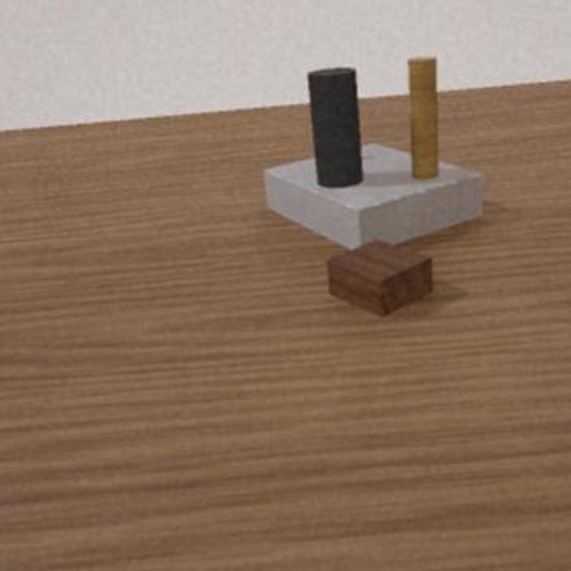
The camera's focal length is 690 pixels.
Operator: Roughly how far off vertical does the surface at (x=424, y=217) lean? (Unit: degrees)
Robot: about 0 deg
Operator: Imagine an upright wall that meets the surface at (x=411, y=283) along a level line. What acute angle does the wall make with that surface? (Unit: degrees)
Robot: about 0 deg
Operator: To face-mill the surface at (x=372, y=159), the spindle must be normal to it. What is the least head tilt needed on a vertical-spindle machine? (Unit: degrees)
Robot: about 0 deg
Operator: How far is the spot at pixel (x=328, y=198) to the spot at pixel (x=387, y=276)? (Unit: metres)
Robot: about 0.081 m
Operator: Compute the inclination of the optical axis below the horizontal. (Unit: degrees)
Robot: about 25 deg
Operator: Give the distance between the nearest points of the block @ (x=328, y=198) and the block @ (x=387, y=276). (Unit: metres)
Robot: about 0.021 m
